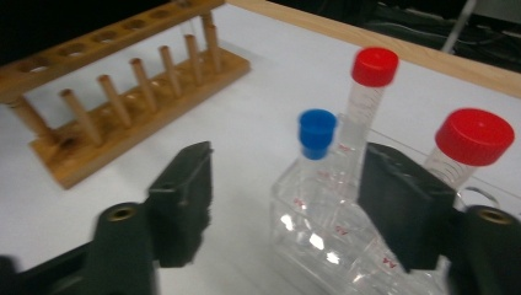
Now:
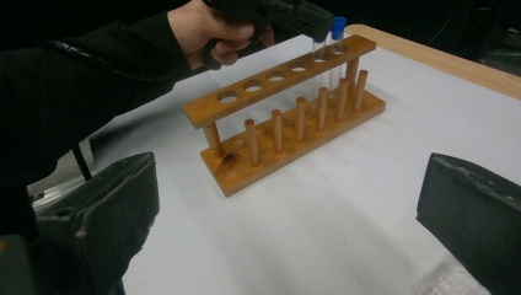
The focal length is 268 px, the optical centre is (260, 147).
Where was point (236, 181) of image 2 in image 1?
[75, 168]
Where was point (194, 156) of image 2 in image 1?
[27, 150]
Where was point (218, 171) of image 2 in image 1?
[50, 161]
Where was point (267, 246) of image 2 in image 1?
hidden
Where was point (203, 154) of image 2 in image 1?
[32, 145]
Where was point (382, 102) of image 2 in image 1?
[246, 61]
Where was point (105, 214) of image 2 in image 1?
on the gripper
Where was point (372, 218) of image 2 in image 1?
[233, 178]
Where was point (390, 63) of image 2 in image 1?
[259, 25]
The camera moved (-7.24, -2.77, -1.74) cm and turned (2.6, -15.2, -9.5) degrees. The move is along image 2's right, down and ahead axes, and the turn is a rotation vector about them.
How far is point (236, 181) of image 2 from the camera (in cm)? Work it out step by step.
In image 1: (75, 168)
Lens distortion: small
With the camera's turn undone = (75, 168) rotated by (-2.6, 15.2, 9.5) degrees = (163, 155)
Parallax in x = 163 − 236 = -73 px
Pixels from centre = 163 − 260 = -97 px
Depth = (focal length × move right − pixels from centre × move ahead) ÷ parallax = (268 × (-7.24) − (-97) × (-1.74)) ÷ (-73) = (-1940.32 − 168.78) ÷ (-73) = -2109.1 ÷ (-73) = 28.9 cm
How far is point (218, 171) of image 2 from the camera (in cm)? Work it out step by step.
In image 1: (50, 161)
Lens distortion: small
With the camera's turn undone = (50, 161) rotated by (-2.6, 15.2, 9.5) degrees = (146, 146)
Parallax in x = 146 − 218 = -72 px
Pixels from centre = 146 − 260 = -114 px
Depth = (focal length × move right − pixels from centre × move ahead) ÷ parallax = (268 × (-7.24) − (-114) × (-1.74)) ÷ (-72) = (-1940.32 − 198.36) ÷ (-72) = -2138.68 ÷ (-72) = 29.7 cm
